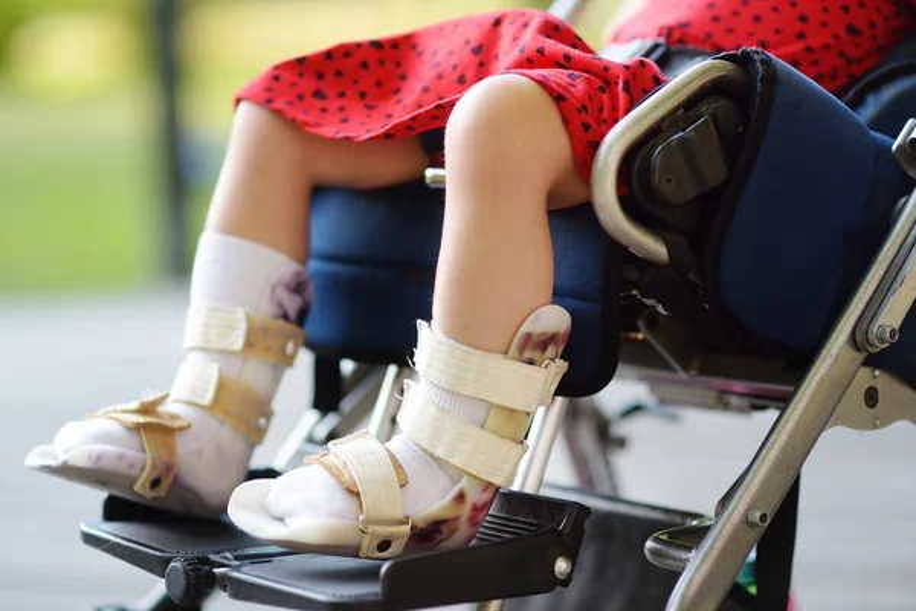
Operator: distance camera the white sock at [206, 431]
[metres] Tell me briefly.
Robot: Depth: 1.30 metres.
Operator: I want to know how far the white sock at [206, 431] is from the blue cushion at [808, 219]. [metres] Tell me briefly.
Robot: Best guess: 0.42 metres.
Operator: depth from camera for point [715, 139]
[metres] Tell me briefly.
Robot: 1.16 metres.
